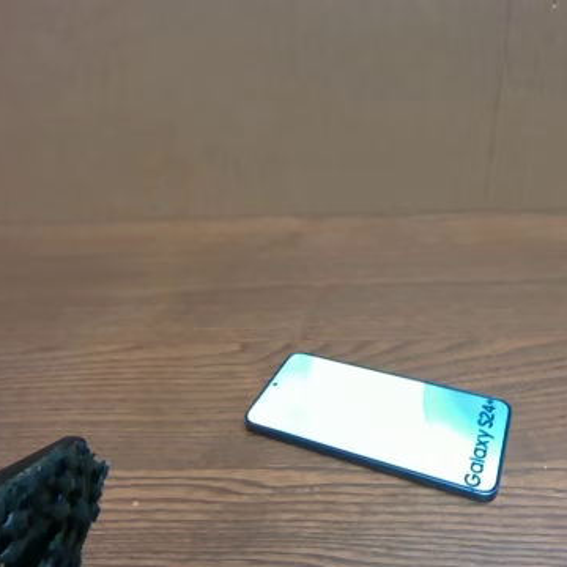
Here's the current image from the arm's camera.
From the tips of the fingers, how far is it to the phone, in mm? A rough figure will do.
229 mm

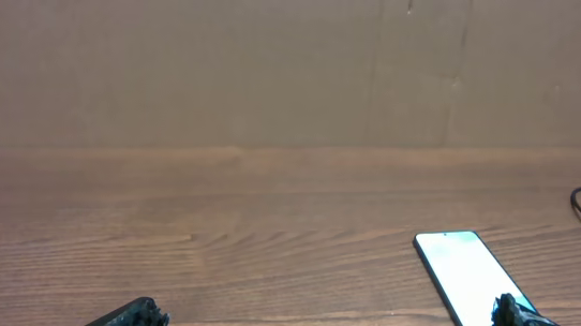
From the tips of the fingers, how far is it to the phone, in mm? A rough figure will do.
282 mm

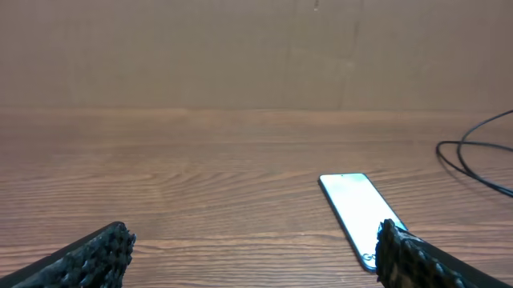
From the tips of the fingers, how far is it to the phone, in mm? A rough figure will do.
284 mm

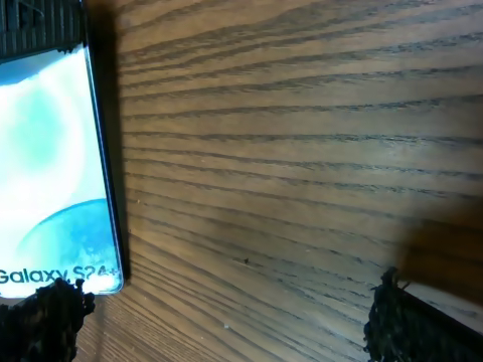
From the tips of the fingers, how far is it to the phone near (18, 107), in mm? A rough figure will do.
140 mm

